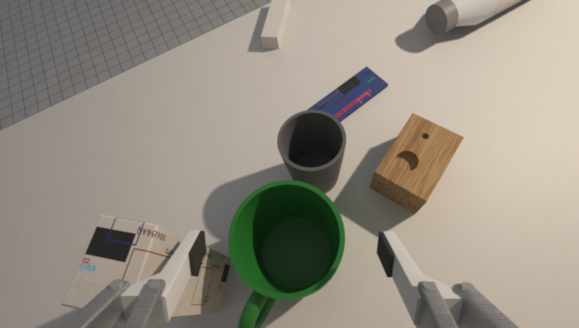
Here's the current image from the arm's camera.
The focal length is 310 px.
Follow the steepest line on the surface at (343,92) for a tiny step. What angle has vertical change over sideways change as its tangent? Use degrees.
0
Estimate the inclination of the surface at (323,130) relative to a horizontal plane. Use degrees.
87
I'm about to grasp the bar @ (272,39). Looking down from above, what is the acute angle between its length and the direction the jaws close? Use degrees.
79
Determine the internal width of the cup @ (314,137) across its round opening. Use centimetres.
4.4
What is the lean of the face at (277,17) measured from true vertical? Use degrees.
90
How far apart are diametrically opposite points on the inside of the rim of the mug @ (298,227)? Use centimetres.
6.8
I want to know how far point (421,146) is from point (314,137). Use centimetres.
8.5
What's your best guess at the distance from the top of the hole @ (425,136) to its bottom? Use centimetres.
0.4
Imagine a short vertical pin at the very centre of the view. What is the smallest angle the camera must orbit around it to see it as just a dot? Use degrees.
25
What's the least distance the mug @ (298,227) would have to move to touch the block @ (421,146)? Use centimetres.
4.7
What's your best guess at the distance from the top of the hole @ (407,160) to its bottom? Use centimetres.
0.6
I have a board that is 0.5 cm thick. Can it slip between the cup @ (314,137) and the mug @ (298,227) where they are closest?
yes
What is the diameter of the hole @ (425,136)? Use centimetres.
0.5
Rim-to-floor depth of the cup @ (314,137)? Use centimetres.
6.0
